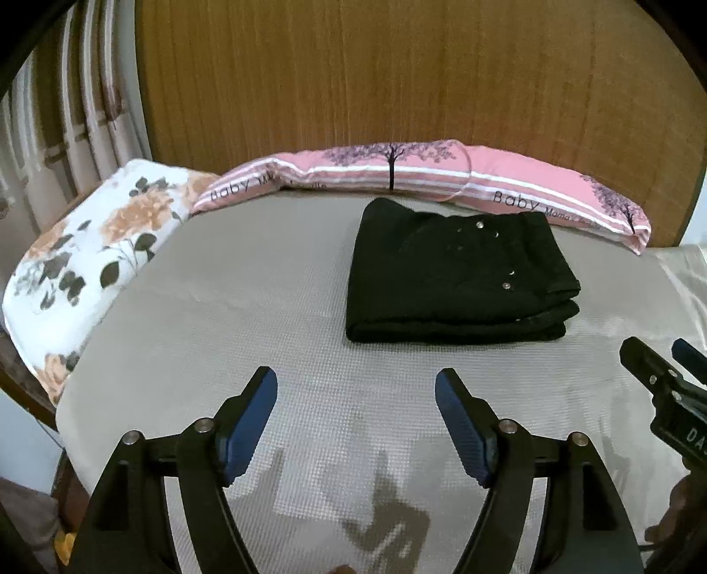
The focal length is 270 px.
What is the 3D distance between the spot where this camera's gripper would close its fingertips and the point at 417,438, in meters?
0.12

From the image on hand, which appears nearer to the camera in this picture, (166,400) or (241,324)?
(166,400)

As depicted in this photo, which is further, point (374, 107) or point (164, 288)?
point (374, 107)

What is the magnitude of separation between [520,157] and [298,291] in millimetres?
496

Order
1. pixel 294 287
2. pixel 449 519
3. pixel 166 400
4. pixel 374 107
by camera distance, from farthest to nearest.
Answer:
pixel 374 107 → pixel 294 287 → pixel 166 400 → pixel 449 519

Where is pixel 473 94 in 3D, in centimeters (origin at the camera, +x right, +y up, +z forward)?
(26.3, 45.4, 43.4)

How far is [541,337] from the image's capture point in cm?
25.8

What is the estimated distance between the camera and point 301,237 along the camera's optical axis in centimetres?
41.0

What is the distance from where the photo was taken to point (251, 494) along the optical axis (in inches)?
6.80

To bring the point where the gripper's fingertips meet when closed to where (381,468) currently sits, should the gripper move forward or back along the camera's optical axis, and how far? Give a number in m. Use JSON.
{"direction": "forward", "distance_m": 0.060}

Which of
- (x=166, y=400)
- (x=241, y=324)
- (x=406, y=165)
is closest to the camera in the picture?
(x=166, y=400)

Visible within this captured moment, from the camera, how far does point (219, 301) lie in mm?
324

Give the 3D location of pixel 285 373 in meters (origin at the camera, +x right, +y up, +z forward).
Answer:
(-0.067, -0.073, 0.254)

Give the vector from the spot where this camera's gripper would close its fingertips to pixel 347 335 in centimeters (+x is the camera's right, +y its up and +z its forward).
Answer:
(-0.6, -0.1, 13.4)

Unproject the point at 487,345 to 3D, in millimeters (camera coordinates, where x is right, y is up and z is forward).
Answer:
(142, -50, 265)

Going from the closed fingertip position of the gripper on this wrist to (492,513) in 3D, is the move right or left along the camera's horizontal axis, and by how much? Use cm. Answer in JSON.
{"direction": "right", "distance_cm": 3.2}

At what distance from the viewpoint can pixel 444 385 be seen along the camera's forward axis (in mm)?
106

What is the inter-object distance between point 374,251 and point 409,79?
461mm

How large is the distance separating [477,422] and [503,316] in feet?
0.68

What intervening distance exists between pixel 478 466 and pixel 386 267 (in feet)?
0.83

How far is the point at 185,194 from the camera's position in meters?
0.49

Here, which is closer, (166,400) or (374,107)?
(166,400)

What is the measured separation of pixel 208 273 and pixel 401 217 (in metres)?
0.29

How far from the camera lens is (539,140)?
1.487ft

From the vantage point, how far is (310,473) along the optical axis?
0.19 metres

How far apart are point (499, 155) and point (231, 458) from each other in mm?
577

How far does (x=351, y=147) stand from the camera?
0.48 m
